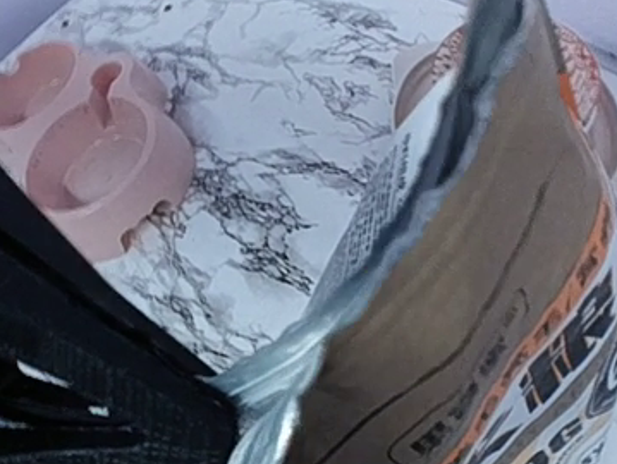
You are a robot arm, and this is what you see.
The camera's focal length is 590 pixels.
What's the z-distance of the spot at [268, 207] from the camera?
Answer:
approx. 470 mm
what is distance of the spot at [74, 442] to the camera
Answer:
approx. 99 mm
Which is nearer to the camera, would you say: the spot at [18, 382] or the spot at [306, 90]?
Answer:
the spot at [18, 382]
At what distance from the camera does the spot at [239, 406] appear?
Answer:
approx. 100 mm
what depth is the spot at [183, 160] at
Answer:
approx. 494 mm
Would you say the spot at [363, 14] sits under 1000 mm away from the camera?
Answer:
yes
